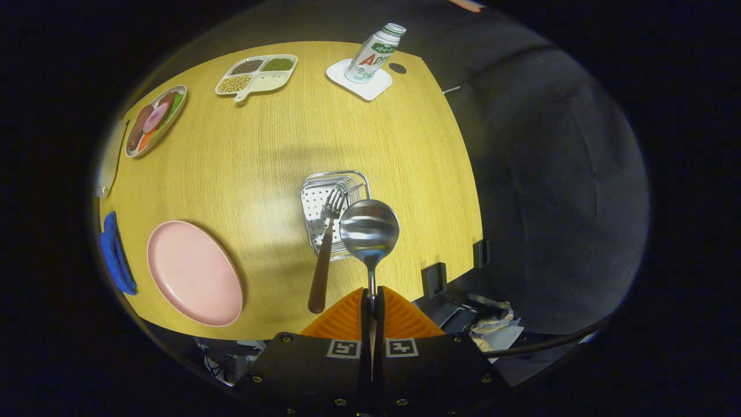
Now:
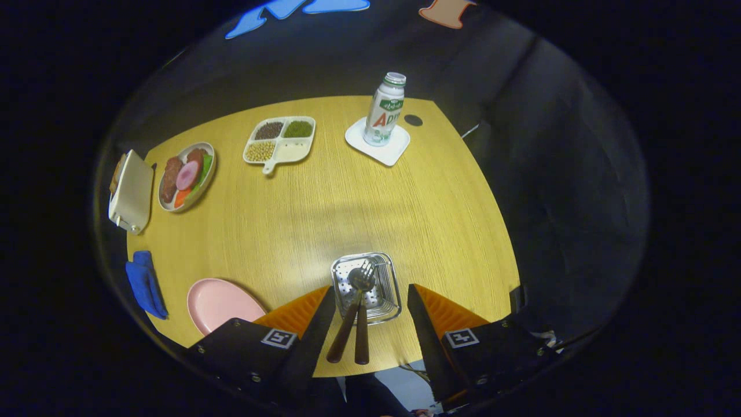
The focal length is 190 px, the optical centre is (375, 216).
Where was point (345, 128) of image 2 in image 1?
[328, 65]
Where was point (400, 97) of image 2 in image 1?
[394, 44]
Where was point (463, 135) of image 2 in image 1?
[444, 91]
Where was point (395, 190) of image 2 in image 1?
[370, 123]
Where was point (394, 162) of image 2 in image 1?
[373, 98]
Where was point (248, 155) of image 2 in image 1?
[221, 88]
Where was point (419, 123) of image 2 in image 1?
[403, 71]
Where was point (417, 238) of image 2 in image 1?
[388, 172]
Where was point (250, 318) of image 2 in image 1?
[209, 262]
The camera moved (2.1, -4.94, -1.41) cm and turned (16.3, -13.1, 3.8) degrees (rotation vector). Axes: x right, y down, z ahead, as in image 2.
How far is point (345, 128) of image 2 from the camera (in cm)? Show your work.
In image 1: (328, 65)
Lens distortion: too large to triangulate
Depth: about 44.9 cm
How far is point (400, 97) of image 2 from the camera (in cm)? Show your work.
In image 1: (394, 44)
Lens distortion: too large to triangulate
Depth: about 29.2 cm
